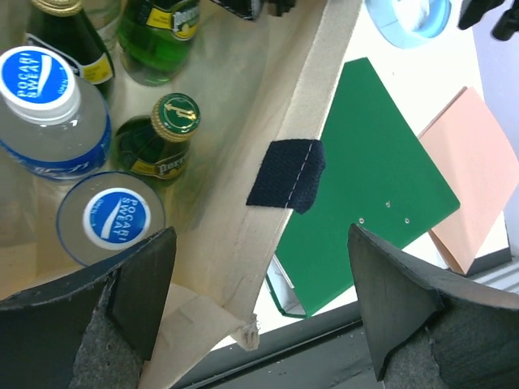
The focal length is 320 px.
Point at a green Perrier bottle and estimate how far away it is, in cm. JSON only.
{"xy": [157, 28], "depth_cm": 27.5}
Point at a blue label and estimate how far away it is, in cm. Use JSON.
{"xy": [35, 76], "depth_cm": 14.1}
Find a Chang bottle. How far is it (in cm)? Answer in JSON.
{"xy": [60, 27], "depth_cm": 19.0}
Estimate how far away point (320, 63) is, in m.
0.16
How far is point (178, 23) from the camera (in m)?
0.27
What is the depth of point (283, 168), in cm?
14.9
